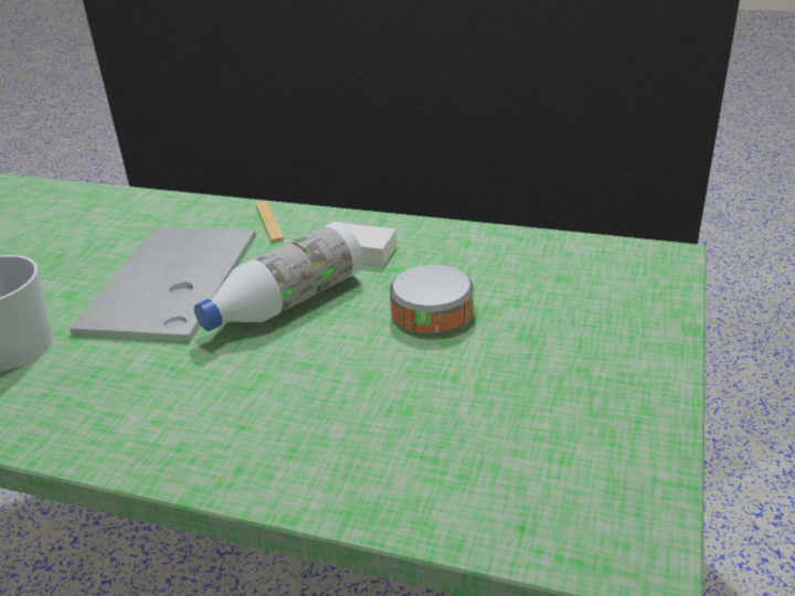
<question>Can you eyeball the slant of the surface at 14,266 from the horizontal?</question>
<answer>86 degrees.</answer>
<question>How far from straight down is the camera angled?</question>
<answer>57 degrees.</answer>
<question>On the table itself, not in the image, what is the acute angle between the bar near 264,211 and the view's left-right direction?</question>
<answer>71 degrees.</answer>
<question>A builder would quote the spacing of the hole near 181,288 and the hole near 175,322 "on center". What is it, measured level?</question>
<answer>2.6 inches.</answer>
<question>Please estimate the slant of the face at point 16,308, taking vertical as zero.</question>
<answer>5 degrees.</answer>
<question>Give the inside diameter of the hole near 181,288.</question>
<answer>1.0 inches.</answer>
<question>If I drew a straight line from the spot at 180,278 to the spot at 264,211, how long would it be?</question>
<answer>7.1 inches.</answer>
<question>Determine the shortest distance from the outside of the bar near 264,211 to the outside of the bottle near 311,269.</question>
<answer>3.3 inches.</answer>
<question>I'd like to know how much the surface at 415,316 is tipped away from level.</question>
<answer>90 degrees.</answer>
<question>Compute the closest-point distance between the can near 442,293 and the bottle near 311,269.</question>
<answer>2.2 inches.</answer>
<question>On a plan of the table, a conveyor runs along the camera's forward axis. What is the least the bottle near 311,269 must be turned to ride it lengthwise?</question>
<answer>48 degrees.</answer>
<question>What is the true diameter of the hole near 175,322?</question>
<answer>0.9 inches.</answer>
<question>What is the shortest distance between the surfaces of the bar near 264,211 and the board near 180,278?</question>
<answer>0.6 inches.</answer>
